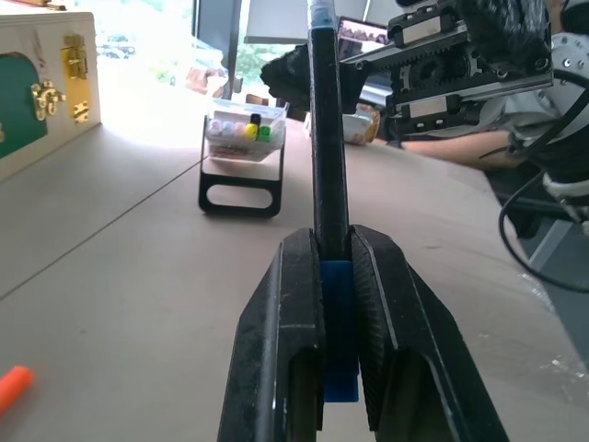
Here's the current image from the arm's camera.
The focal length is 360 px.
how far away is the spot at pixel [252, 173] from the spot at pixel [183, 217]
In millimeters, please.
Answer: About 121 millimetres.
Tell me if the spot at pixel [47, 83] is beyond 600 millimetres from the camera. True or false?
Answer: False.
Is it the spot at pixel [386, 250] or the holder at pixel [242, 146] that's closer to the camera?
Answer: The spot at pixel [386, 250].
closer to camera: the spot at pixel [183, 217] or the spot at pixel [569, 93]?
Answer: The spot at pixel [569, 93].
What's nearer the camera in this picture, the spot at pixel [131, 299] or the spot at pixel [252, 173]?
Answer: The spot at pixel [131, 299].
